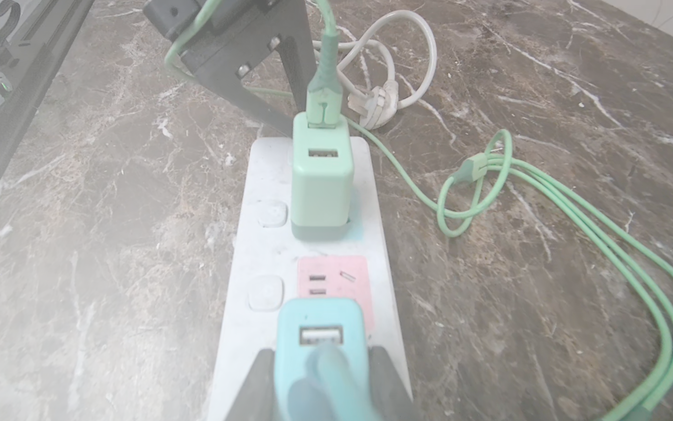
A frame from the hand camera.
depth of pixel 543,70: 33 cm
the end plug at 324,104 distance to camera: 13 cm
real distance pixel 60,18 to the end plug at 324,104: 43 cm
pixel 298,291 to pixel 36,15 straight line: 47 cm
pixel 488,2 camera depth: 42 cm
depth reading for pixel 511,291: 18 cm
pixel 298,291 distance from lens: 14 cm
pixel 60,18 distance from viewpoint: 34 cm
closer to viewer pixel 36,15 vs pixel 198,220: Pixel 198,220
